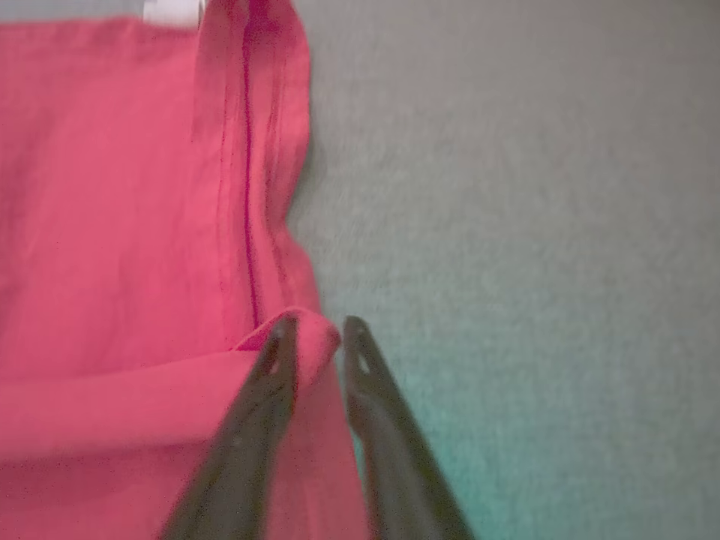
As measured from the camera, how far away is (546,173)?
17.0 cm

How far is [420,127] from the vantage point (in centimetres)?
17.3

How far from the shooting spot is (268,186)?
0.145m

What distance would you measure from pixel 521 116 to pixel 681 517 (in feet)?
0.543

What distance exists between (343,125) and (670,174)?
0.145 m

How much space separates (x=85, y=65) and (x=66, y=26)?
0.021 meters

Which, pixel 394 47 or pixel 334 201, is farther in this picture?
pixel 394 47

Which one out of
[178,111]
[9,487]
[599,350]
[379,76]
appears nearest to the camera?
[9,487]

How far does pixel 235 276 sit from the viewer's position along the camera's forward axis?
12.1cm

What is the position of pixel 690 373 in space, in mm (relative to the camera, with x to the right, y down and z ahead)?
(120, 38, 142)

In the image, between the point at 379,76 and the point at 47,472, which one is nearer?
the point at 47,472

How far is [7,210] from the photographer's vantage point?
0.429 ft

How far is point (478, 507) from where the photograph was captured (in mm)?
116

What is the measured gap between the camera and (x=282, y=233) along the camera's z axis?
136mm

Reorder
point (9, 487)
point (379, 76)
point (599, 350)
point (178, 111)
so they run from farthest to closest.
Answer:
1. point (379, 76)
2. point (178, 111)
3. point (599, 350)
4. point (9, 487)

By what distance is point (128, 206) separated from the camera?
0.465 feet

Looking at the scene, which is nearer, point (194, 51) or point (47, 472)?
point (47, 472)

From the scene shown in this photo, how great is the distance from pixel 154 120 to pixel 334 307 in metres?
0.119

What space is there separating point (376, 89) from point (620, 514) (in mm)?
190

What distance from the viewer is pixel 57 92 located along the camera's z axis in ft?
0.512

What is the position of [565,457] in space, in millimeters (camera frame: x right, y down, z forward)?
(68, 62, 125)

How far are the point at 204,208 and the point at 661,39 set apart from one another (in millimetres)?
266

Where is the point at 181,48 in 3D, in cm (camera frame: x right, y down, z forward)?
(-8.7, -10.8, 17.7)
